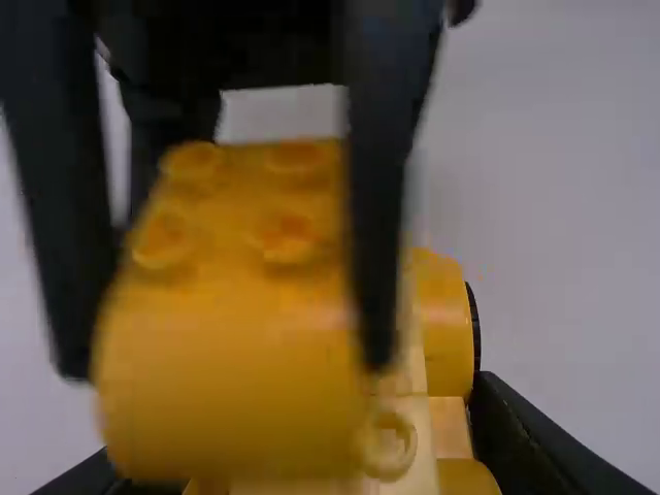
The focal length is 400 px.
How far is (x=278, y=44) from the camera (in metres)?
0.101

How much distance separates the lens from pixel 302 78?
0.111m

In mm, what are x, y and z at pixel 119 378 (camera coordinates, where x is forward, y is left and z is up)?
(46, 25, -15)

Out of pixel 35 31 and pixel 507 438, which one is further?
pixel 507 438

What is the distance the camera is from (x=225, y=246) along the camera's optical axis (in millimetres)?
53

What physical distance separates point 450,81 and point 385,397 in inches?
7.20

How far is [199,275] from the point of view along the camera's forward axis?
0.051 metres

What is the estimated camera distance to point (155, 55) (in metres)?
0.085

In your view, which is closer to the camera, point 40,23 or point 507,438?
point 40,23

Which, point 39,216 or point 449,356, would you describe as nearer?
point 39,216

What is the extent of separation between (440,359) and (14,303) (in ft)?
0.459

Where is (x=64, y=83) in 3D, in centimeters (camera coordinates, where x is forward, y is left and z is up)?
(4.6, 3.2, 2.0)

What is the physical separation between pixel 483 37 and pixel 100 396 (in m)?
0.249

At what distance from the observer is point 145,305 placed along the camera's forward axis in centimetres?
4.9

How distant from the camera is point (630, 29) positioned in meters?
0.222

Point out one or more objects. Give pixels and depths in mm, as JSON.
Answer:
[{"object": "yellow studded block", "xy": [232, 352], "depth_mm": 47}]

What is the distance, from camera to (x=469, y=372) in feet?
0.259

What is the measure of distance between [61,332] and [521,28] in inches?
10.45
